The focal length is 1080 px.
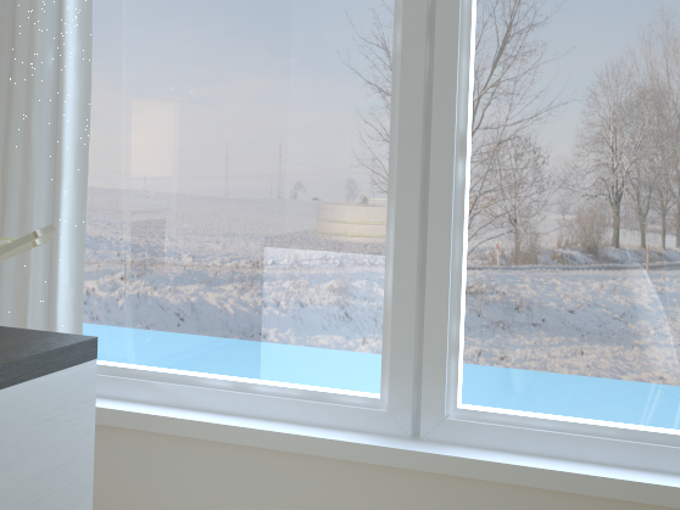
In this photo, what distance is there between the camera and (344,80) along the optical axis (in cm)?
293

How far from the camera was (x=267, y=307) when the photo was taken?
3.06 metres

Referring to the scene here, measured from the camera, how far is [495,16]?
279 cm

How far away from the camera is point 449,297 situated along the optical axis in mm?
2855

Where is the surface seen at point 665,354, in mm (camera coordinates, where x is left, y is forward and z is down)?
(-799, 2729, 242)

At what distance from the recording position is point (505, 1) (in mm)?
2777

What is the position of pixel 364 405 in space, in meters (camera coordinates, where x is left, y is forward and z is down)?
(-0.07, 2.97, 0.41)

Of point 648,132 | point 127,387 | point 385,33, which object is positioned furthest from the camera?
point 127,387

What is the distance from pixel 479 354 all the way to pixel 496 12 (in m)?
0.89

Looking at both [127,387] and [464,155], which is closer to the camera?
[464,155]

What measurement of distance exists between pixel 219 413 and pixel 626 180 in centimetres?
128

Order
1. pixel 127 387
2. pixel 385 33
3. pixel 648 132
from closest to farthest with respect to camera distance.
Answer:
pixel 648 132, pixel 385 33, pixel 127 387

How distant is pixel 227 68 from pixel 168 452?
3.62ft

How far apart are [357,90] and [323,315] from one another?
628 mm

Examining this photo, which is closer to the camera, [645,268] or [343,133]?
[645,268]

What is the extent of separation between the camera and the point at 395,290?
290cm

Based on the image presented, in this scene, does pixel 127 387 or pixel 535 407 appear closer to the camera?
pixel 535 407

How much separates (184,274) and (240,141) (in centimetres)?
42

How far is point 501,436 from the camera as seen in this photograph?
2.84 m

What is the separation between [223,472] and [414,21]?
1.34 metres

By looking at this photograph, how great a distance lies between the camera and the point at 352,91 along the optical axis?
293 cm

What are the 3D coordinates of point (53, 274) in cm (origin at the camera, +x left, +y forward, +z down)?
(82, 305, 6)

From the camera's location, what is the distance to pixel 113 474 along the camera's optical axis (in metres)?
3.15
